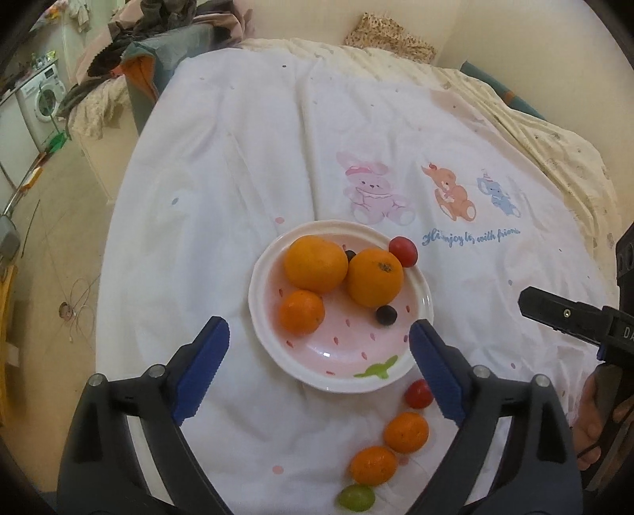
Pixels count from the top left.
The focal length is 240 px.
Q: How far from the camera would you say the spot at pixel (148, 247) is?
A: The camera is 23.0 centimetres from the spot at pixel (148, 247).
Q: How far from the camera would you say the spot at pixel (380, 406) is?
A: The camera is 20.4 centimetres from the spot at pixel (380, 406).
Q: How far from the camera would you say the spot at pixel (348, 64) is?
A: The camera is 70.3 centimetres from the spot at pixel (348, 64).
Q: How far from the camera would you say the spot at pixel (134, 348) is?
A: The camera is 17.0 centimetres from the spot at pixel (134, 348).
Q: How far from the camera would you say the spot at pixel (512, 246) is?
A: The camera is 34.6 centimetres from the spot at pixel (512, 246).
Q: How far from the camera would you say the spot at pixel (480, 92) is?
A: The camera is 77.6 centimetres from the spot at pixel (480, 92).
